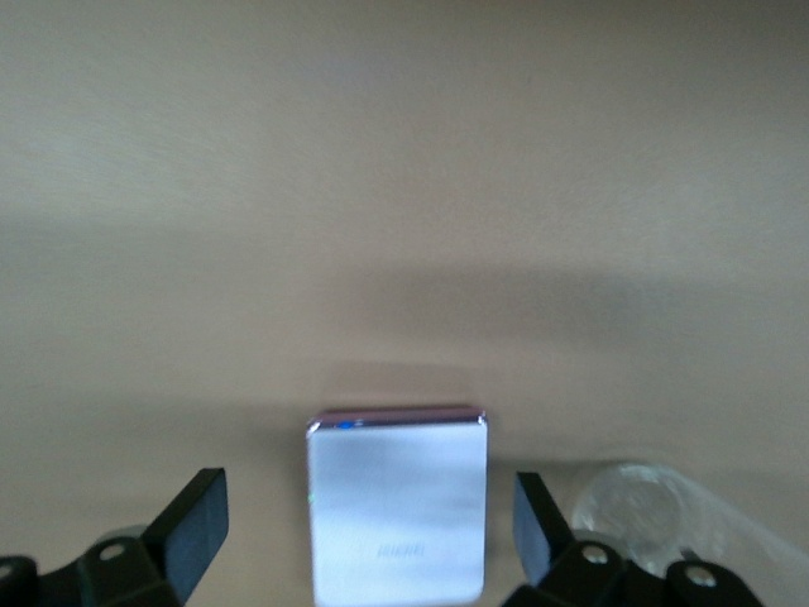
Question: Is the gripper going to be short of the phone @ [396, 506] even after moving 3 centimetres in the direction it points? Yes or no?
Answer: yes

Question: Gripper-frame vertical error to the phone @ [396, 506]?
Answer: 3.4 centimetres down

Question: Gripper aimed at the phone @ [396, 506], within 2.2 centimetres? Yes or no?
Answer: no

